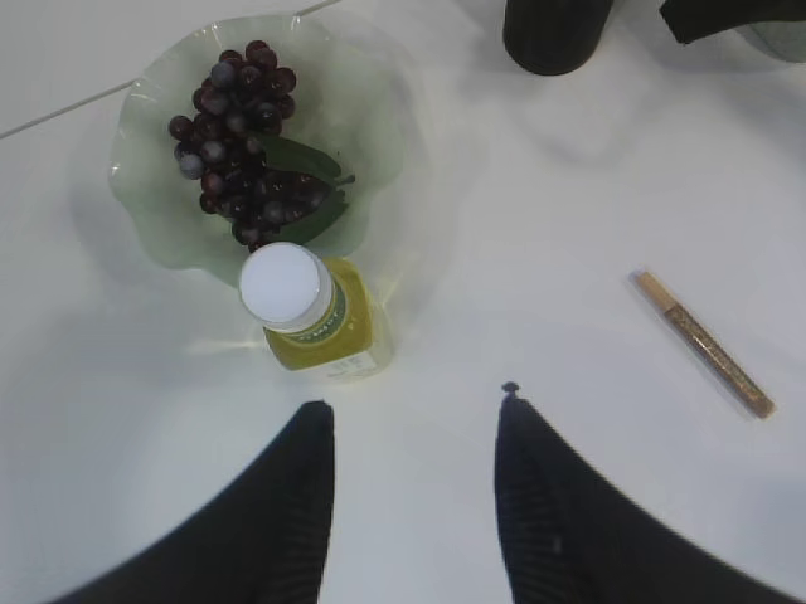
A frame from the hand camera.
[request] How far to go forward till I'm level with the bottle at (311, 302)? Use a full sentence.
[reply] The along-axis distance from the fingertips to the bottle at (311, 302) works out to 15.7 cm.
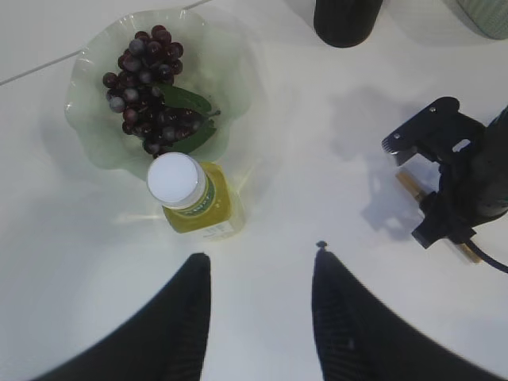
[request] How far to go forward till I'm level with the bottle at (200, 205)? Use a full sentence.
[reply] The along-axis distance from the fingertips to the bottle at (200, 205) works out to 18.0 cm.
